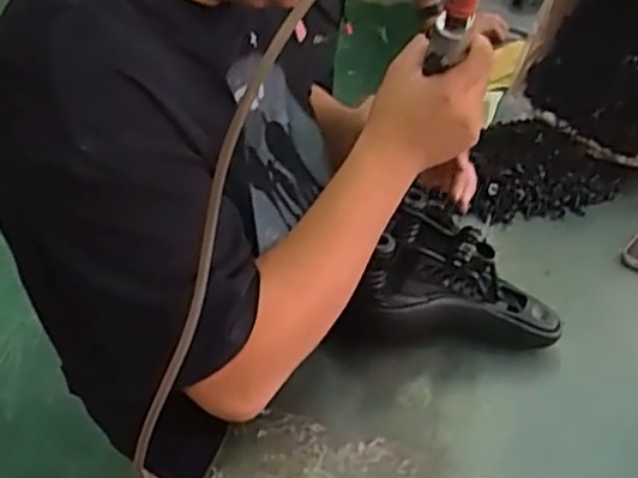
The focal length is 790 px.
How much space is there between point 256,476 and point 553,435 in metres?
0.29

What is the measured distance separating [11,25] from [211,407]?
1.261 feet

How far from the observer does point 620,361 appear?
850 millimetres

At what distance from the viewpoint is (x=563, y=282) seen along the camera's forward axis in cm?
95.0

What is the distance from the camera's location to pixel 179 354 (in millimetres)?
690

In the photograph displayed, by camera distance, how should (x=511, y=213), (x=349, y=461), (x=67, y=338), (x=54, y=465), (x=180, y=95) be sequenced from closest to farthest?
(x=180, y=95) < (x=349, y=461) < (x=67, y=338) < (x=511, y=213) < (x=54, y=465)

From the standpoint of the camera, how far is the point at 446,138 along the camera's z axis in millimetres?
734

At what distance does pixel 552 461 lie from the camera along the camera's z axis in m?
0.74

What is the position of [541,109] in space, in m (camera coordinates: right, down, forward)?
(0.328, -0.191, 1.166)

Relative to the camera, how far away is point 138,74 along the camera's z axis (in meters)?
0.65

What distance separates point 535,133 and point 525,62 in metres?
0.13

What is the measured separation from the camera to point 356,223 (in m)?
0.73

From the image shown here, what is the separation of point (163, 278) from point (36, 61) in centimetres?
21.6

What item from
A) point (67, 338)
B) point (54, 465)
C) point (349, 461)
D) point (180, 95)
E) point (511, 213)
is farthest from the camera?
point (54, 465)

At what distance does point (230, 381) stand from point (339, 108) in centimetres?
49.7

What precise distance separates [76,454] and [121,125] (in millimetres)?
1481

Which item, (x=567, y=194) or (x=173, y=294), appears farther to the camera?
(x=567, y=194)

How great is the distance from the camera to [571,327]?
883 mm

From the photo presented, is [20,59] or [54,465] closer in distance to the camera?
[20,59]

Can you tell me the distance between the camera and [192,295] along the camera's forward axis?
684 millimetres

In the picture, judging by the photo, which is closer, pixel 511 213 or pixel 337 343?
pixel 337 343

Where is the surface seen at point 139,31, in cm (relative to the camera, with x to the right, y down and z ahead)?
(-15.3, -17.7, 67.1)

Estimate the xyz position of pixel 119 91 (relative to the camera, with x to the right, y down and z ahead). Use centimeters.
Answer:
(-16.5, -12.2, 64.9)
